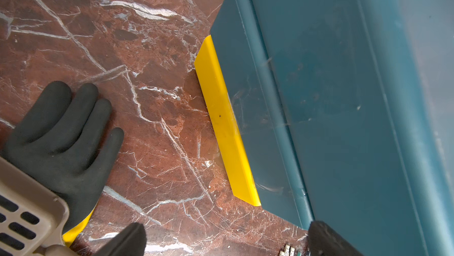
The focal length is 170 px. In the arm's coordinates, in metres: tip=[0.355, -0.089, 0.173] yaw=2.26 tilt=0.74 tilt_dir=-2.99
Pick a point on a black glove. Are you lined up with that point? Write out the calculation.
Black glove: at (50, 146)
Spot straight below the gripper: (177, 189)
Gap right in the picture ≈ -0.131 m
Gap up in the picture ≈ 0.051 m
Picture right, in the arm's axes = (cos(yaw), sin(yaw)) = (cos(2.26), sin(2.26)) = (-0.636, 0.772)
Picture up, in the arm's axes = (-sin(yaw), cos(yaw)) = (-0.772, -0.636)
Move = gap right * picture right + gap up * picture up = -0.131 * (-0.636, 0.772) + 0.051 * (-0.772, -0.636) = (0.044, -0.134) m
New position = tip + move = (0.355, -0.089) + (0.044, -0.134) = (0.399, -0.223) m
Distance to move = sqrt(0.044^2 + (-0.134)^2) = 0.141 m
Lined up (within 0.02 m)? 0.141 >= 0.02, so no
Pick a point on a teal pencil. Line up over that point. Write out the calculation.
Teal pencil: at (299, 253)
Spot straight below the gripper: (177, 189)
Gap right in the picture ≈ 0.226 m
Gap up in the picture ≈ -0.124 m
Picture right, in the arm's axes = (cos(yaw), sin(yaw)) = (cos(2.26), sin(2.26)) = (-0.636, 0.772)
Picture up, in the arm's axes = (-sin(yaw), cos(yaw)) = (-0.772, -0.636)
Move = gap right * picture right + gap up * picture up = 0.226 * (-0.636, 0.772) + (-0.124) * (-0.772, -0.636) = (-0.048, 0.253) m
New position = tip + move = (0.355, -0.089) + (-0.048, 0.253) = (0.307, 0.164) m
Distance to move = sqrt((-0.048)^2 + 0.253^2) = 0.258 m
Already lined up (within 0.02 m)? 0.258 >= 0.02, so no
